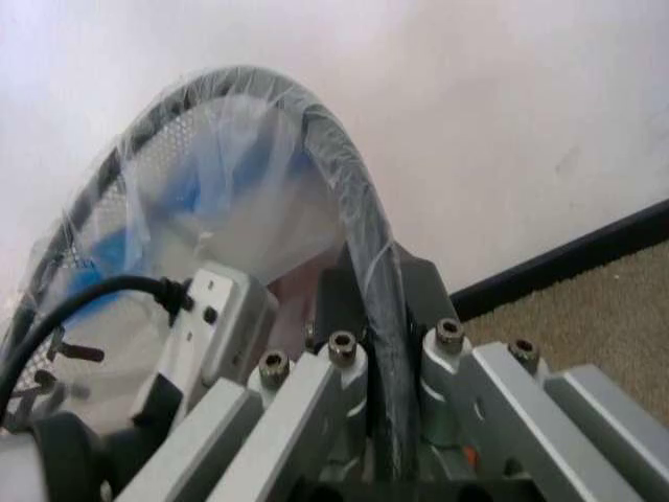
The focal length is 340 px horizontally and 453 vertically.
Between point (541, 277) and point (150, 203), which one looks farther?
point (541, 277)

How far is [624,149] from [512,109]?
0.16 metres

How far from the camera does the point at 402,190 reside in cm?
44.7

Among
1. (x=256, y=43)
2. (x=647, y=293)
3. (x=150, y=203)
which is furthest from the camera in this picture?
(x=647, y=293)

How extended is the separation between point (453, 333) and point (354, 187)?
45 mm

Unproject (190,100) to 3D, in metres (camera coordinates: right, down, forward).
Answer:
(-0.067, -0.054, 0.160)

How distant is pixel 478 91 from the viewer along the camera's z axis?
388 millimetres

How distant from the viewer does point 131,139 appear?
0.17 metres

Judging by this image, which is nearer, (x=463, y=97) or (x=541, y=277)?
(x=463, y=97)

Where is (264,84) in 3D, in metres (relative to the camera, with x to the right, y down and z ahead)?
(-0.028, -0.053, 0.142)

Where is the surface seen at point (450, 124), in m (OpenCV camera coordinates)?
(0.143, -0.115, 0.406)

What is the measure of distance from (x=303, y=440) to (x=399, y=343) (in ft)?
0.13

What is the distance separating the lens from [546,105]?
396 mm

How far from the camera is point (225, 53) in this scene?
36.6 cm

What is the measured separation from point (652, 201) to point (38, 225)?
2.779ft

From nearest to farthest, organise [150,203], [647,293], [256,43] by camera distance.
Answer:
[150,203]
[256,43]
[647,293]

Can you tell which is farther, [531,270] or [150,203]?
[531,270]

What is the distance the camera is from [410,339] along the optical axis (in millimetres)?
97

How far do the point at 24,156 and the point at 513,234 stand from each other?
649 millimetres

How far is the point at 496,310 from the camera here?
533 mm

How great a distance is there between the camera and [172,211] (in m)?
0.18

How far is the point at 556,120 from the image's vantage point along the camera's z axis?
40.5cm

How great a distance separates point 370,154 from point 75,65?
1.116 feet
